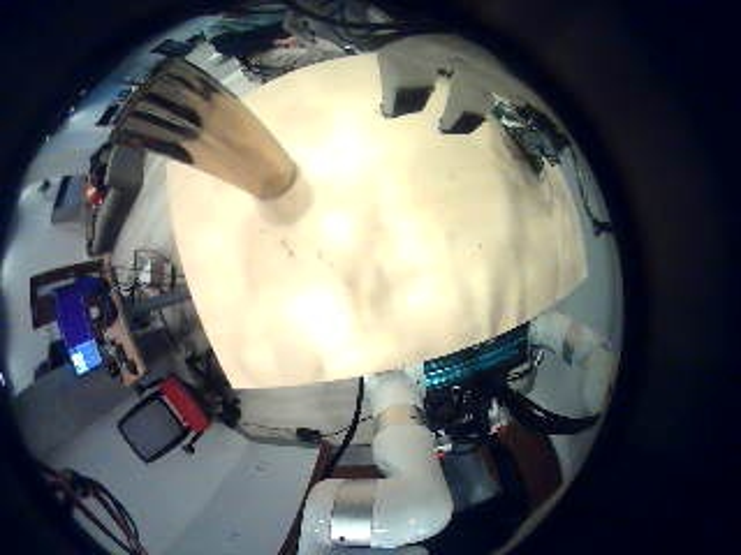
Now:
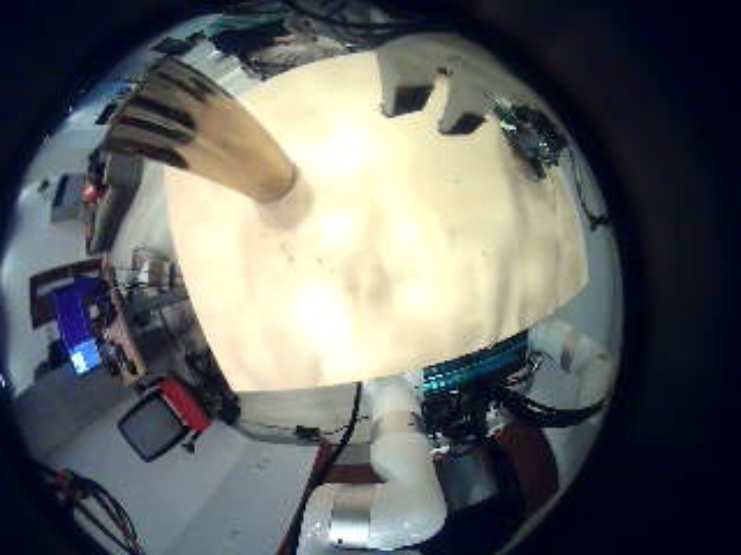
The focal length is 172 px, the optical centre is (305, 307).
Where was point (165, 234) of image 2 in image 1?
[167, 235]
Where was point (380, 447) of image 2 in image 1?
[382, 441]
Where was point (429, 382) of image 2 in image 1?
[430, 378]
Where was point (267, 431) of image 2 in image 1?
[268, 433]
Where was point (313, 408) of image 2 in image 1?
[314, 410]
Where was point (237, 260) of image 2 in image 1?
[238, 257]
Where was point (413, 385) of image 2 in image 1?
[414, 379]
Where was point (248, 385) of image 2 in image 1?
[248, 382]
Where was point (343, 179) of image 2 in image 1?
[342, 177]
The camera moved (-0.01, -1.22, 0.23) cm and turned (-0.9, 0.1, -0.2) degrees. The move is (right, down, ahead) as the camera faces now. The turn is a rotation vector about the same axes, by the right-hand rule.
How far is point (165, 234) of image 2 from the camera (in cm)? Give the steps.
Match in image 1: (167, 235)
Lens distortion: too large to triangulate
Depth by eye ≈ 137.4 cm
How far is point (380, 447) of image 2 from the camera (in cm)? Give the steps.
Match in image 1: (382, 441)
Lens distortion: too large to triangulate
Depth by eye ≈ 19.3 cm
